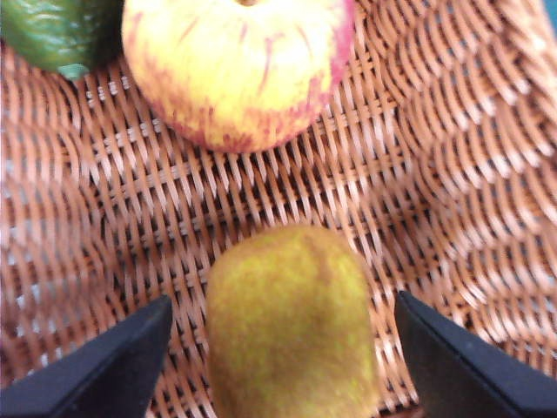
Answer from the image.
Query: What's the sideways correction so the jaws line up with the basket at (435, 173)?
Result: 5.9 centimetres right
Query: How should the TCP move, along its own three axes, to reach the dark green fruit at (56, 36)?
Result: 7.6 centimetres left, 7.9 centimetres up and 3.6 centimetres forward
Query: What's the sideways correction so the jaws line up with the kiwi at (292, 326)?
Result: 0.1 centimetres right
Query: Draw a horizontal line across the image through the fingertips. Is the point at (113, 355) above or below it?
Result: below
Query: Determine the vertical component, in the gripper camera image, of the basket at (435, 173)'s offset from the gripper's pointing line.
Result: 2.9 centimetres up
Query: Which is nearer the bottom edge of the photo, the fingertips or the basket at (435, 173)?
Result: the fingertips
